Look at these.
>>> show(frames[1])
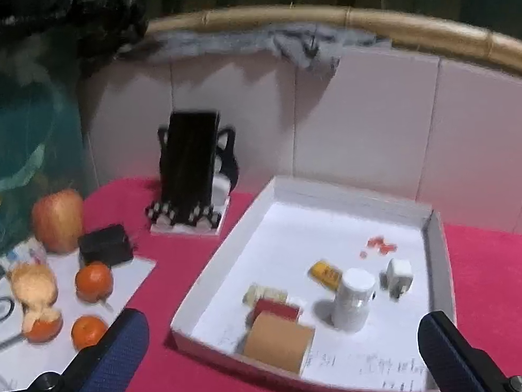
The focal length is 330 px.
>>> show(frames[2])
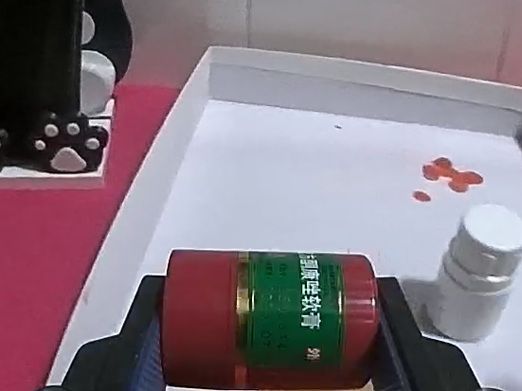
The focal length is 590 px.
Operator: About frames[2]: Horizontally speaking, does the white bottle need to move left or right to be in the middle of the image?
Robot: left
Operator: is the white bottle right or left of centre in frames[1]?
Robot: right
